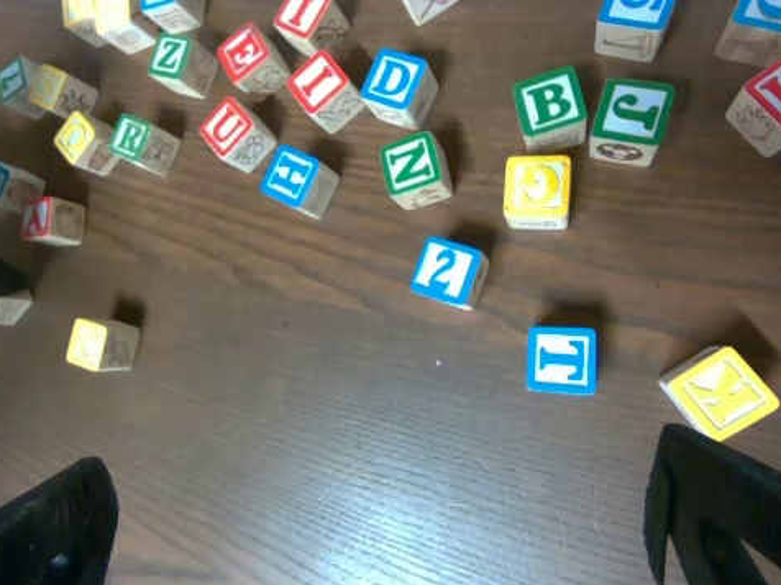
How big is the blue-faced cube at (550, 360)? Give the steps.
Physical size: about 3.1 cm
Edge pixels: (525, 360), (596, 360)
Size in pixels = 596 - 525 = 71 px
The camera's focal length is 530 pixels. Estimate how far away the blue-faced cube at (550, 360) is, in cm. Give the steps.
Depth = focal length * physical size / size in pixels = 530 * 3.1 / 71 = 23.1 cm
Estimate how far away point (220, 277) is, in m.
0.35
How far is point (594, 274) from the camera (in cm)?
27.2
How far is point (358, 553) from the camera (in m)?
0.30
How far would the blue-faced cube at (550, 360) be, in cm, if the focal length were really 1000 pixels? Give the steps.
Depth = focal length * physical size / size in pixels = 1000 * 3.1 / 71 = 43.7 cm
